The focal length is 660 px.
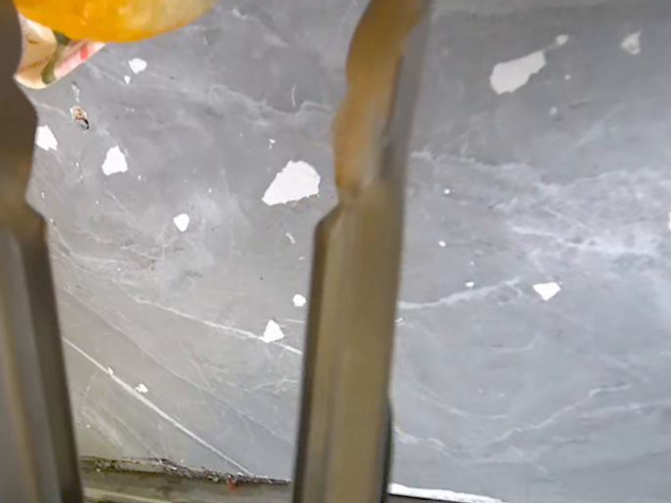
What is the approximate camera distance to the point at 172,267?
10.90 inches

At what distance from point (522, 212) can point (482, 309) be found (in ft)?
0.109

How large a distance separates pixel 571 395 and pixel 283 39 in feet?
0.396

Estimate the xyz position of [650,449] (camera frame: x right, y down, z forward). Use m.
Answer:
(0.080, 0.050, 0.197)

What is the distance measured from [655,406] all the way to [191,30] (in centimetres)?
15.8

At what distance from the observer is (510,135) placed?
0.168 m

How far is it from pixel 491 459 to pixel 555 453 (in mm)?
24

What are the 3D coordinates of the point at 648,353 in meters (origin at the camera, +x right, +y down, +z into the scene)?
(0.072, 0.024, 0.181)

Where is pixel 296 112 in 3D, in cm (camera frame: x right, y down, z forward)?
(-1.3, -3.7, 19.6)

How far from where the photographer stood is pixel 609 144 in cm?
15.9

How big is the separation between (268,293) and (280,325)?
0.014 metres

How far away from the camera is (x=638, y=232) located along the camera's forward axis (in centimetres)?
16.6

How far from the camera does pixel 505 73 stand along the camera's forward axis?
161 mm

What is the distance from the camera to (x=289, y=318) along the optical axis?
0.827 feet

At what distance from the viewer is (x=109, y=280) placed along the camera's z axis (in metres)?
0.318

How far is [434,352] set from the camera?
22.0 centimetres

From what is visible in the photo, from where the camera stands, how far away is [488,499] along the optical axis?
0.245 meters
